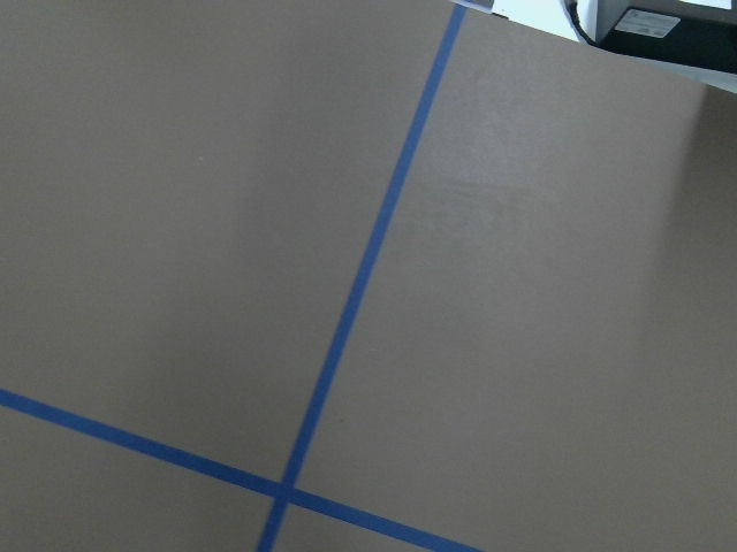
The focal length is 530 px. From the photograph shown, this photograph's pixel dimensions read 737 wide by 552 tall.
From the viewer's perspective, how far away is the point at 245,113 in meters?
0.445

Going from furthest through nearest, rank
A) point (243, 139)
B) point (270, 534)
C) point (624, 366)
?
point (243, 139)
point (624, 366)
point (270, 534)

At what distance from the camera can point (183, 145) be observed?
437mm

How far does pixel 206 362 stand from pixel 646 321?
1.098 ft

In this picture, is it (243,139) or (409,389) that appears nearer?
(409,389)

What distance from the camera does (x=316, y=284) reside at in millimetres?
411

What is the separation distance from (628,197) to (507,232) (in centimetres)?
10.5

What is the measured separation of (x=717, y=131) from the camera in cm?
44.8

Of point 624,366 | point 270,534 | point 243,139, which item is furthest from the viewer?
point 243,139

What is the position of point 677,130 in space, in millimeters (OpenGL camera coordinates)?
(261, 122, -447)

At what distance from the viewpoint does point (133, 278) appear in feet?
1.346

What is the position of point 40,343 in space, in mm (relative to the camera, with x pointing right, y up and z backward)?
(-243, -51, -398)

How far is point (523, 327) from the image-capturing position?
0.406 meters

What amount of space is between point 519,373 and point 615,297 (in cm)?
9.7

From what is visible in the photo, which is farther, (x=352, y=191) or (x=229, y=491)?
(x=352, y=191)

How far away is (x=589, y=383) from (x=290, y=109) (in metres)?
0.321

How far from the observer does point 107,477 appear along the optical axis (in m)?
0.376

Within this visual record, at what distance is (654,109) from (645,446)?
27.6 centimetres

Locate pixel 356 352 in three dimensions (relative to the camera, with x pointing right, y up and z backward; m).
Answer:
(-0.008, -0.058, -0.399)

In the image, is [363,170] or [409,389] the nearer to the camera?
[409,389]

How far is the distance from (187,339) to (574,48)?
15.95 inches

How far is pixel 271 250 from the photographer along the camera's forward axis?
0.417 meters

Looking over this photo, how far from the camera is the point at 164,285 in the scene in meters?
0.409
